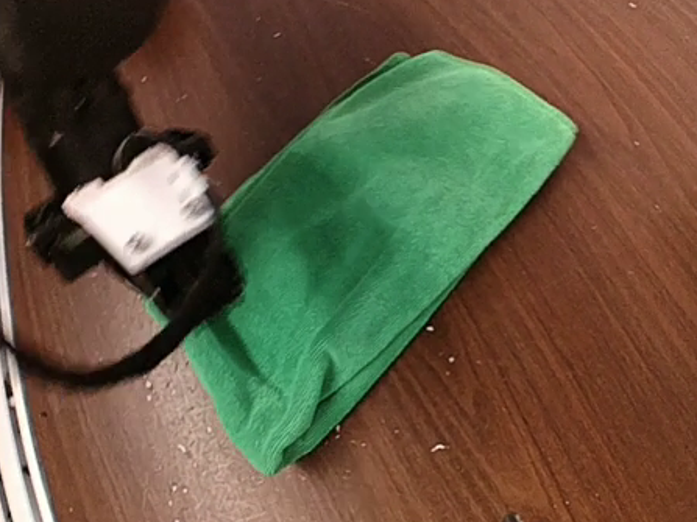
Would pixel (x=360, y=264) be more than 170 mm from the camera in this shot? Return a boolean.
True
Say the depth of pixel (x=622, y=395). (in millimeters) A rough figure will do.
Close to 256 mm.
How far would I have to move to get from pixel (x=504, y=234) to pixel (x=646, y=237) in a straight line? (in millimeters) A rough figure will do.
Approximately 91 mm.
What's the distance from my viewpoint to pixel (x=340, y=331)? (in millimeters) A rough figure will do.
Looks like 288 mm.
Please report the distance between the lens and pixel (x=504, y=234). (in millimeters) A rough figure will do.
Roughly 308 mm from the viewpoint.
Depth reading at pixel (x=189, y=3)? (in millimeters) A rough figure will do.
Approximately 467 mm.
